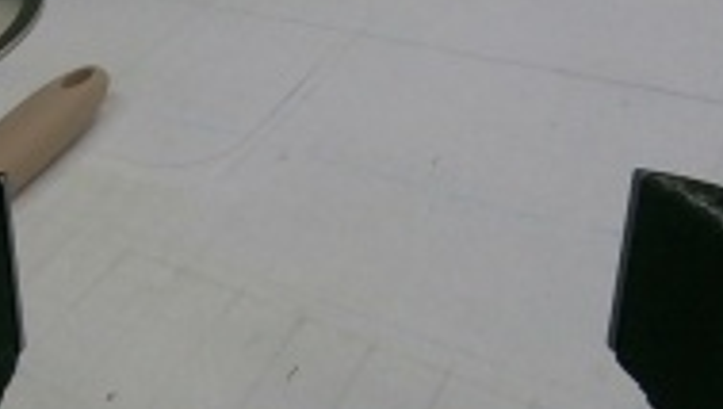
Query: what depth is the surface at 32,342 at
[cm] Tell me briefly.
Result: About 21.1 centimeters from the camera.
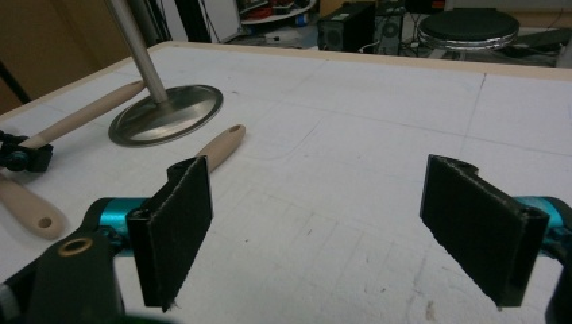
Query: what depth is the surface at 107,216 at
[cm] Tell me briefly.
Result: About 7.1 centimeters from the camera.
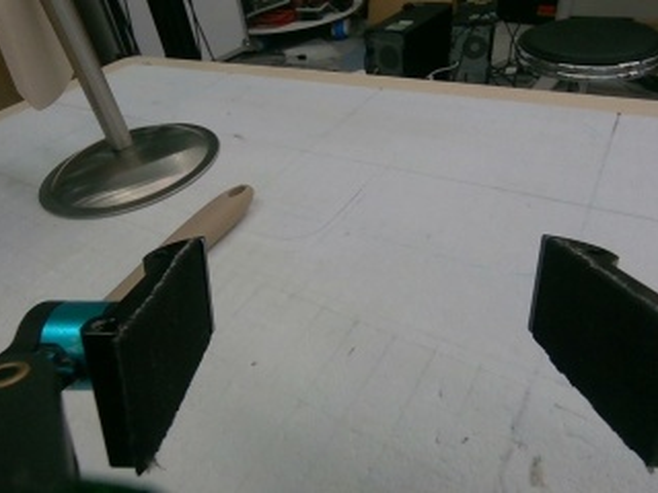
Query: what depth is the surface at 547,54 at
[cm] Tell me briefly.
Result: About 101.3 centimeters from the camera.
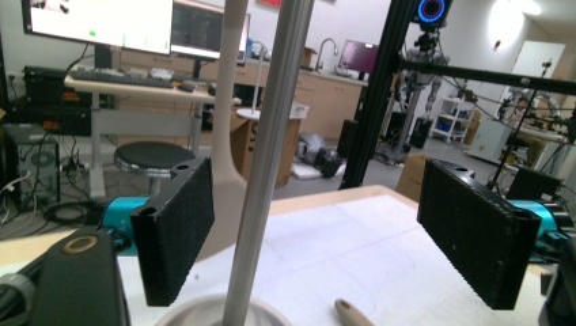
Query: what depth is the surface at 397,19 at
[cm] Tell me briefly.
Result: About 126.4 centimeters from the camera.
